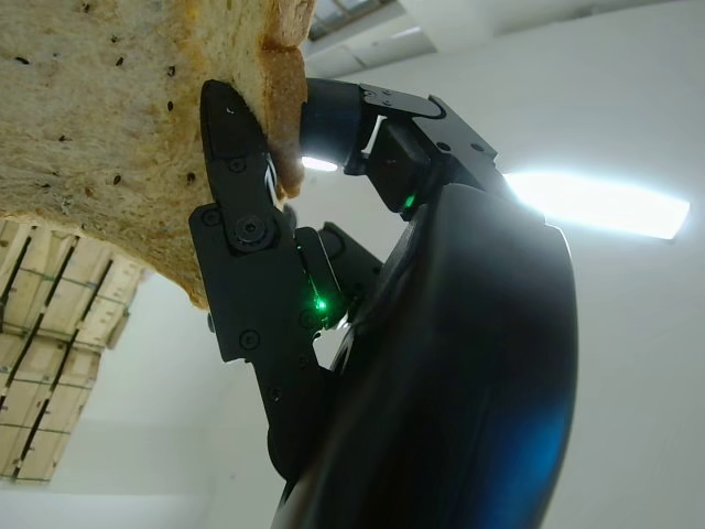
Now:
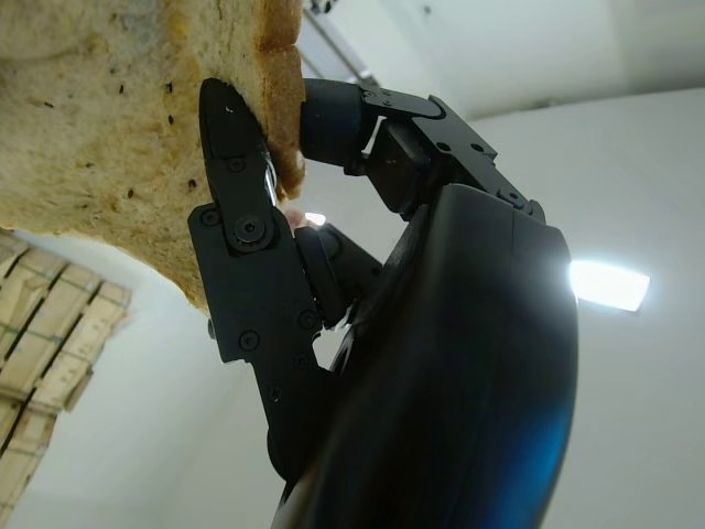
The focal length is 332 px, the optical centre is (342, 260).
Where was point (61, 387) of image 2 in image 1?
[101, 328]
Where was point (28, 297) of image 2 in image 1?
[58, 246]
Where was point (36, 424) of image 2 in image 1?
[83, 361]
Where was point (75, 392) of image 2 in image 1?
[115, 332]
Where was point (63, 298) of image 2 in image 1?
[91, 245]
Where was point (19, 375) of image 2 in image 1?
[61, 318]
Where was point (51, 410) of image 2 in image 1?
[95, 348]
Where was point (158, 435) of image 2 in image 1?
[195, 369]
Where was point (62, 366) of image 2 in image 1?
[99, 309]
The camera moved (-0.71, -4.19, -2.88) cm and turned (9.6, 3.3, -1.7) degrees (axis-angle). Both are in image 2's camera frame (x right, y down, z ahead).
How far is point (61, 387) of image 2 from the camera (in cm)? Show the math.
Match in image 1: (101, 328)
Lens distortion: small
Corrected for the turn = (101, 328) rotated by (-9.6, -3.3, 1.7) degrees = (54, 385)
Shift in x = 54 - 61 = -7 px, too small to triangulate
Depth: about 284.1 cm
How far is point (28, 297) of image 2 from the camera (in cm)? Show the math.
Match in image 1: (58, 246)
Lens distortion: small
Corrected for the turn = (58, 246) rotated by (-9.6, -3.3, 1.7) degrees = (21, 293)
Shift in x = 21 - 28 = -7 px, too small to triangulate
Depth: about 270.1 cm
